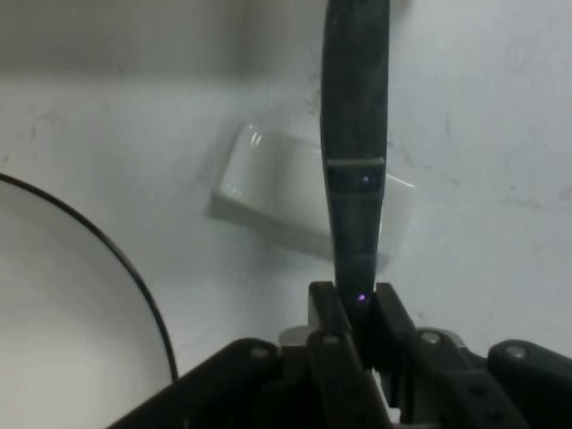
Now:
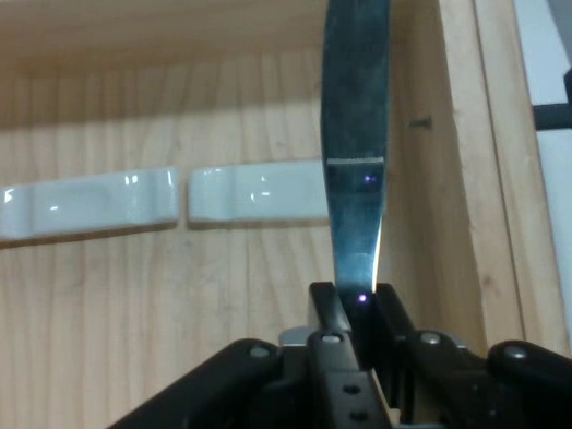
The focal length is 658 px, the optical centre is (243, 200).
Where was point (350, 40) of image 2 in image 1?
moved
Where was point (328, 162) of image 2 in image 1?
moved
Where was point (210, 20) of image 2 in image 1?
out of view
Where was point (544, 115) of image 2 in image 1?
out of view
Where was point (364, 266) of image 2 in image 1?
moved
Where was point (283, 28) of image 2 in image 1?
out of view
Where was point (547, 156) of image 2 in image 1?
out of view
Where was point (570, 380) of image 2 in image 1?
on the gripper
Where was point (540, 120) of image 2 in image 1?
out of view
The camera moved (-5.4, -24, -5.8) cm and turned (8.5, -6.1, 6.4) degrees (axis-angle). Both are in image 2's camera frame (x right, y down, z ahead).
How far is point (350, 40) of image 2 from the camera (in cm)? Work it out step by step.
Match in image 1: it moved, so can't triangulate
Depth ≈ 17.1 cm
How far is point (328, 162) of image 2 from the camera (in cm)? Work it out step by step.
Match in image 1: it moved, so can't triangulate
Depth ≈ 17.9 cm
